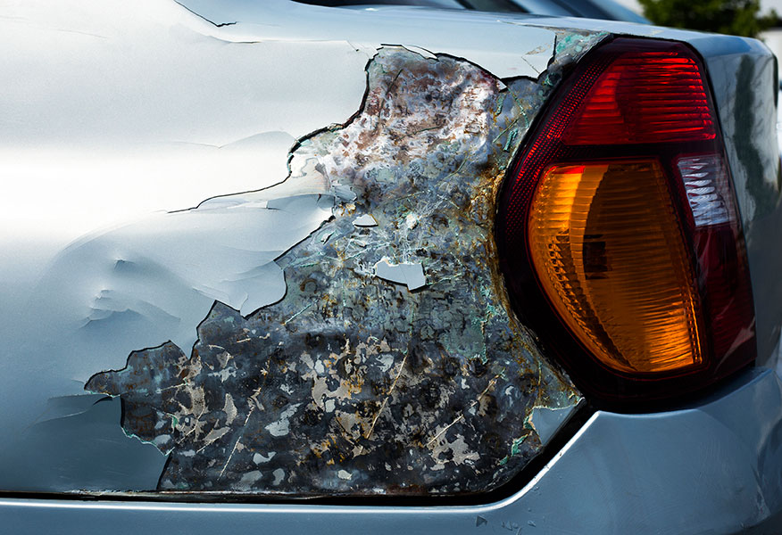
Checking: how far is the tail light housing from my camera right now?
1: 84.6 inches 2: 57.8 inches 3: 39.5 inches 4: 123.7 inches

3: 39.5 inches

Which object is physically larger, the tail light housing or the amber turn signal lens at pixel (617, 263)?
1: the amber turn signal lens 2: the tail light housing

2: the tail light housing

Measure the width of the amber turn signal lens at pixel (617, 263) from the image.
1: 2.4 inches 2: 3.6 inches 3: 5.2 inches

3: 5.2 inches

To pick up the tail light housing, how wide is it across?
1: 8.7 inches 2: 4.1 inches 3: 18.4 inches

1: 8.7 inches

i need the depth for the amber turn signal lens at pixel (617, 263)
1: 153.2 inches 2: 77.7 inches 3: 39.4 inches

3: 39.4 inches

